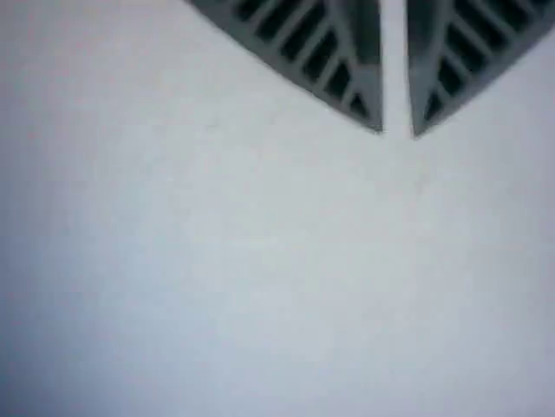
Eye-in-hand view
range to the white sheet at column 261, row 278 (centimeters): 29.6
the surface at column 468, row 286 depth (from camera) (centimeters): 29.4
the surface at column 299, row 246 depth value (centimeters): 29.8
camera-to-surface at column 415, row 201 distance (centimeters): 30.0
